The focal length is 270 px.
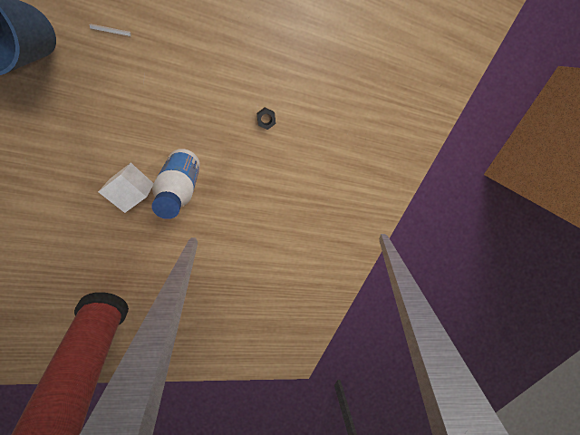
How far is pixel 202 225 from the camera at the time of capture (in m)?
0.494

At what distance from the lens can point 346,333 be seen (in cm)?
223.8

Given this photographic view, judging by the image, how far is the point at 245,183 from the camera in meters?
0.463

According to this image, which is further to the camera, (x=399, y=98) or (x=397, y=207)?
(x=397, y=207)

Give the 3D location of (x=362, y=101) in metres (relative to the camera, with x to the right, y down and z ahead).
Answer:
(0.112, -0.178, 0.420)

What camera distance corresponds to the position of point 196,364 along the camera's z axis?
722 mm

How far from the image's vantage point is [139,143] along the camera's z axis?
401mm

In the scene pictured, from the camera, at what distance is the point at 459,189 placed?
5.301 feet

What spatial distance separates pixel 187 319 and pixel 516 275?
2568mm

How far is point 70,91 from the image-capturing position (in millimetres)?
354

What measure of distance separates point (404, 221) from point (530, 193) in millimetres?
599

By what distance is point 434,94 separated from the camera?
433 mm

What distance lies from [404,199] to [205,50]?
421 mm

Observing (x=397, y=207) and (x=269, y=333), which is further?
(x=269, y=333)

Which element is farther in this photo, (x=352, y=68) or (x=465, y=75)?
(x=465, y=75)

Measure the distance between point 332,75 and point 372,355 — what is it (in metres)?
2.664

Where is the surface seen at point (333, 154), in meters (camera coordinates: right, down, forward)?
(0.074, -0.106, 0.460)
